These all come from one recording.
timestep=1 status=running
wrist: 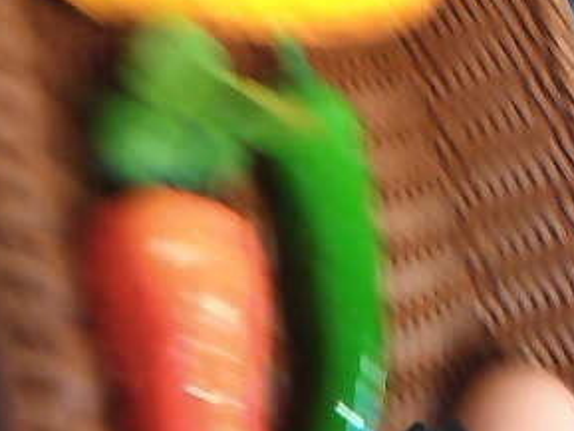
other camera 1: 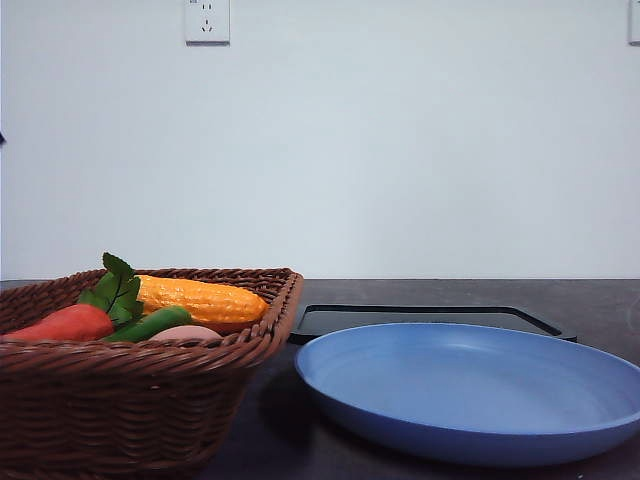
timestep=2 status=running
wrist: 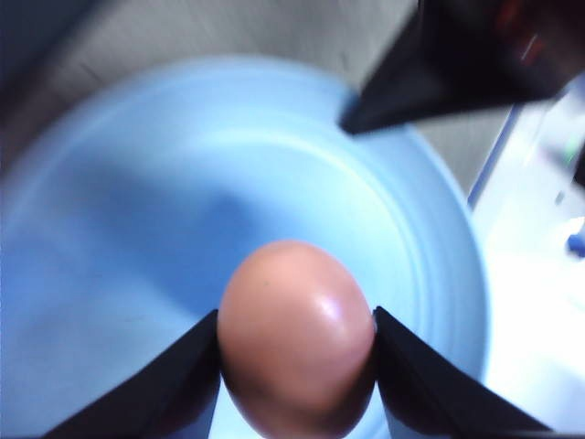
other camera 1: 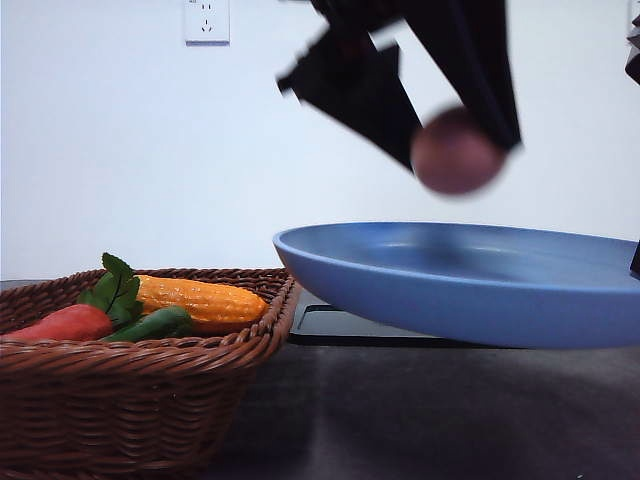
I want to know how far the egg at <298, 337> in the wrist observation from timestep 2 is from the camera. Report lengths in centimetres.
9.7 centimeters
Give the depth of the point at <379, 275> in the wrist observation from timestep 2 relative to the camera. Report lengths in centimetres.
22.7 centimeters
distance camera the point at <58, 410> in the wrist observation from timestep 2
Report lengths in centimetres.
18.0 centimeters
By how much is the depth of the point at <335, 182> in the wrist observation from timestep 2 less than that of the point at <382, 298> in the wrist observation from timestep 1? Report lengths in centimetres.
4.0 centimeters
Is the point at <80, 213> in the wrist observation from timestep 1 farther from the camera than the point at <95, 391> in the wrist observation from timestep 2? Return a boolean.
true
